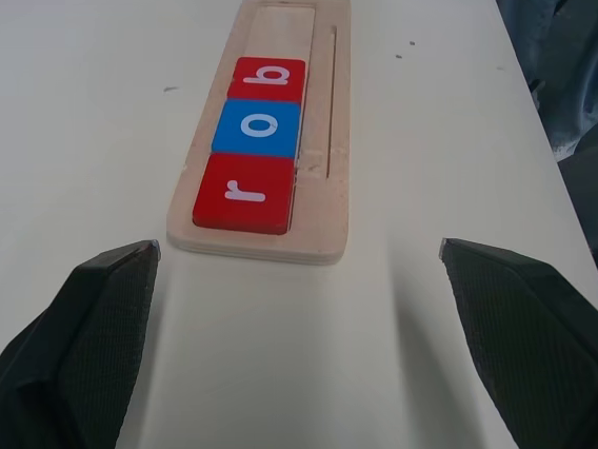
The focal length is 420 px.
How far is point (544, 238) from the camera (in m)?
0.133
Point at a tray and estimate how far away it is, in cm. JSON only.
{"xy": [278, 15], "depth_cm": 21.5}
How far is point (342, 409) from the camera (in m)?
0.104
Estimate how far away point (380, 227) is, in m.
0.136
